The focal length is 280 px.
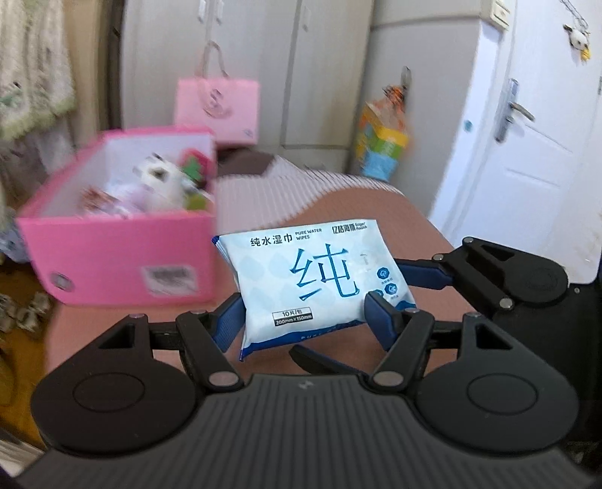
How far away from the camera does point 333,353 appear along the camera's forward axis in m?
0.249

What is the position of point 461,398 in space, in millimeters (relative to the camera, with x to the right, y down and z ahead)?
(36, 38, 48)

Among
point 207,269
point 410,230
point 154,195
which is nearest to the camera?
point 207,269

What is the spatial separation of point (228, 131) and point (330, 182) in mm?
561

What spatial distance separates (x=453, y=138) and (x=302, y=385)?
0.844 meters

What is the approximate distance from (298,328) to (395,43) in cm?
119.3

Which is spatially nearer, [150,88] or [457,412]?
[457,412]

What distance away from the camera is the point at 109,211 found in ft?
0.992

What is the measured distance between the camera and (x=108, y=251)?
0.203 m

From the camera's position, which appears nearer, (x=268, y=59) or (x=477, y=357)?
(x=477, y=357)

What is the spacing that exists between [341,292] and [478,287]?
80 mm

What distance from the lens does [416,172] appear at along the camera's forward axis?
34.83 inches

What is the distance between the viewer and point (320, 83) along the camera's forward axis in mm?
1108

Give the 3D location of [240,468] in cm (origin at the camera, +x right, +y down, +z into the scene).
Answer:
(-1.1, 4.0, 3.4)

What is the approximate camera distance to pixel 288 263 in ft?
0.521

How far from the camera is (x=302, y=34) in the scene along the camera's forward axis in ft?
3.118

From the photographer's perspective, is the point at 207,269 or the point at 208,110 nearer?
the point at 207,269

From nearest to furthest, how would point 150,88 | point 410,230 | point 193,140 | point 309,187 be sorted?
point 193,140, point 410,230, point 309,187, point 150,88

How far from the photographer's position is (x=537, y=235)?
3.385ft

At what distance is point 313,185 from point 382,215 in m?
0.149

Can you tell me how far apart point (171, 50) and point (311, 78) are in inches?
23.45

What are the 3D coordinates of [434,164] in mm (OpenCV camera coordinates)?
(409, -212, 799)

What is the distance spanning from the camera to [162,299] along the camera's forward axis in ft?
0.826
